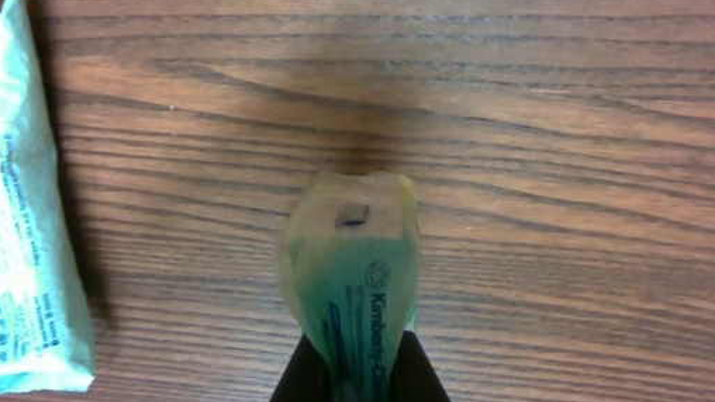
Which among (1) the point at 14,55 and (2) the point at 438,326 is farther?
(2) the point at 438,326

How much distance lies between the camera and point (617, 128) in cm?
14.7

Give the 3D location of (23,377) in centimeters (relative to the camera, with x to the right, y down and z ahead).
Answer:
(-10.2, 5.4, 14.4)

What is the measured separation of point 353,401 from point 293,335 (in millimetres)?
97

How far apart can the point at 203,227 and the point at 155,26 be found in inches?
2.67

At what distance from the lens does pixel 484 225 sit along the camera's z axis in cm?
15.6

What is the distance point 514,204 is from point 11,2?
0.548ft

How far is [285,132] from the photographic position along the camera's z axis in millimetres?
153

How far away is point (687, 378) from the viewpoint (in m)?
0.165

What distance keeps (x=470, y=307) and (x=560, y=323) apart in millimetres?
34

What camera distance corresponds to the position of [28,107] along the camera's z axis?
0.457 ft

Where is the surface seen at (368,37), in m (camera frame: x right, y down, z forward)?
(0.003, -0.053, 0.145)

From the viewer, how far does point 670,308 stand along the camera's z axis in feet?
0.524

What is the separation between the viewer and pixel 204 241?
6.38 inches

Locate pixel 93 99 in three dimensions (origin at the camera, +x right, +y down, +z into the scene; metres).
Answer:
(-0.087, -0.034, 0.153)

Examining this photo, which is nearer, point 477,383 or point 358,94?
point 358,94

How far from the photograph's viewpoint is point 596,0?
0.139 m

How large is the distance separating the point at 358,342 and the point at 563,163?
108 mm

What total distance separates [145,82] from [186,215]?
46 mm

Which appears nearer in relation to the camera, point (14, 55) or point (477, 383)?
point (14, 55)

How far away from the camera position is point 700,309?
0.159 meters
